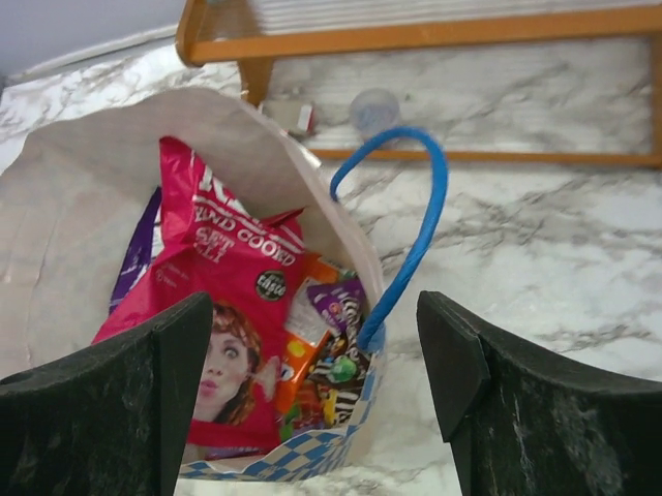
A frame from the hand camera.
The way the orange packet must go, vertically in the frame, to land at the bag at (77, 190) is up.
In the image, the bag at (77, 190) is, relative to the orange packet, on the left.
